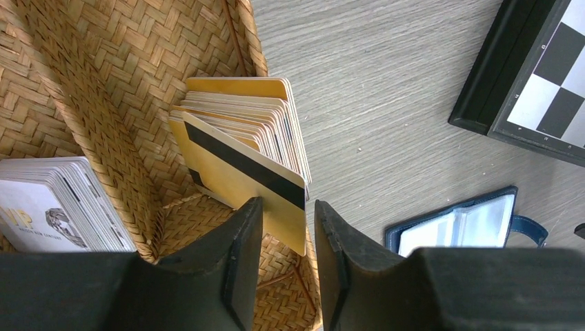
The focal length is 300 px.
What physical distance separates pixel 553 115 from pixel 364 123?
0.503ft

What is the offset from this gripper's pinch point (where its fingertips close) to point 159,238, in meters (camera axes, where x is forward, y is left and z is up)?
(0.019, 0.072, -0.023)

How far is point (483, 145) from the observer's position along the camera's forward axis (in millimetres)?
278

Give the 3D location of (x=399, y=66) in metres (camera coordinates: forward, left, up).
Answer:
(0.220, -0.080, 0.074)

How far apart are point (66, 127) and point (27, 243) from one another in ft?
0.213

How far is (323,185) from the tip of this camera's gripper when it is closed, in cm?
9.6

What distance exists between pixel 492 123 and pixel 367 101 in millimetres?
93

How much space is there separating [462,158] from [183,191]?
0.805ft

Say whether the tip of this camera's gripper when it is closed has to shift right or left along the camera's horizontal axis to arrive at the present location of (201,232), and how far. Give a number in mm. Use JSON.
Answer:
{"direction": "left", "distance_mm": 50}

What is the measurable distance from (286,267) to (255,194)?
0.382ft

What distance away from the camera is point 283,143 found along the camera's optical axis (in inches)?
5.61

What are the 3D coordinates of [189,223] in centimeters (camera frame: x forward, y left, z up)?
(18.4, 6.4, -3.5)

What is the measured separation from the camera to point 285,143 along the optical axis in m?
0.144

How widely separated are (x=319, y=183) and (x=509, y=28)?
183mm

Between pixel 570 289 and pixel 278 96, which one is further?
pixel 278 96

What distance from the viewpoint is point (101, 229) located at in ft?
0.488

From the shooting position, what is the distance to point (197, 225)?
0.181m

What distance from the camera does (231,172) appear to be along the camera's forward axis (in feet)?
0.489

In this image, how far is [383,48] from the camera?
21.1 centimetres

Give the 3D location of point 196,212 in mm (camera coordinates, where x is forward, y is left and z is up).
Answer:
(191, 61, -30)

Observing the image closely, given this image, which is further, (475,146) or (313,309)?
(475,146)

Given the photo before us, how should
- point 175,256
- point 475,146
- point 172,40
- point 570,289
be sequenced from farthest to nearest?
1. point 475,146
2. point 172,40
3. point 175,256
4. point 570,289

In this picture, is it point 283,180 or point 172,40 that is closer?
point 283,180

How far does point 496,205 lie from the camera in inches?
11.88

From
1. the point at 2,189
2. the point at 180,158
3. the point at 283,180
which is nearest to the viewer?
the point at 283,180

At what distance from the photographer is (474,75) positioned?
0.780 feet

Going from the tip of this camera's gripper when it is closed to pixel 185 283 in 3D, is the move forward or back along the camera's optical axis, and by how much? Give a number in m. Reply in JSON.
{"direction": "back", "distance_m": 0.104}
